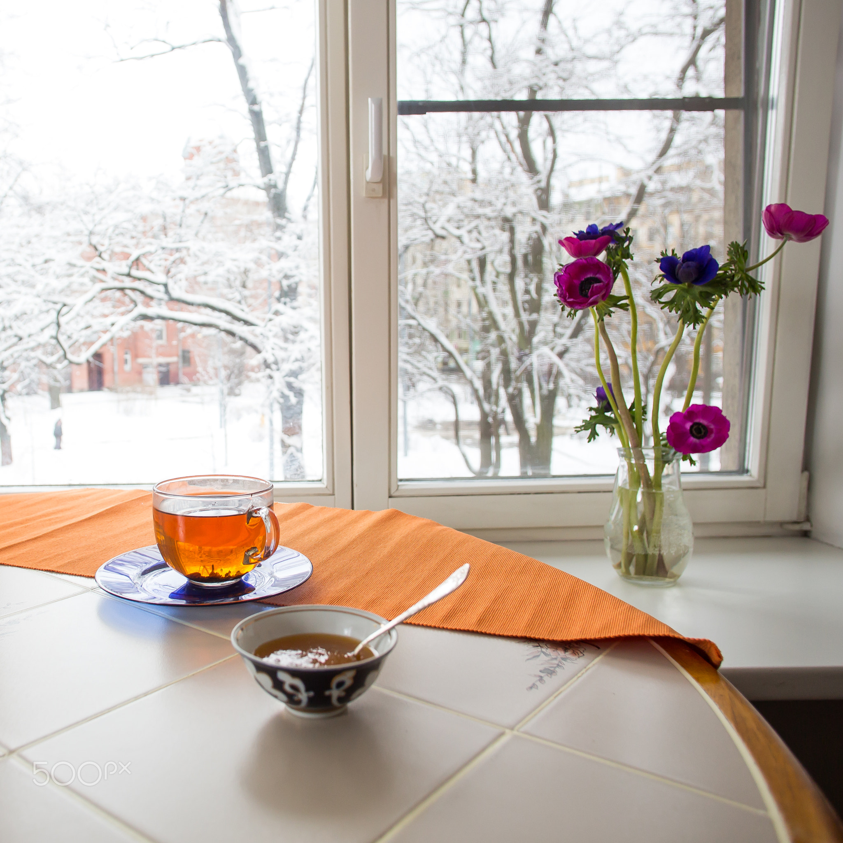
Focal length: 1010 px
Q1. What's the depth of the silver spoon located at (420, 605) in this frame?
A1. It's about 66.2 cm away.

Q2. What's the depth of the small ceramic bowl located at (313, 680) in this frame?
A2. It's about 59.5 cm away.

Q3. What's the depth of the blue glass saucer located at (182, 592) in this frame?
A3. It's about 77.0 cm away.

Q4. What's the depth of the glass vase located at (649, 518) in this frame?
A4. It's about 109.2 cm away.

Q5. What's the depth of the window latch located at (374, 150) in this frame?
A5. It's about 123.2 cm away.

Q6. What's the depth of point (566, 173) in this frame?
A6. It's about 131.2 cm away.

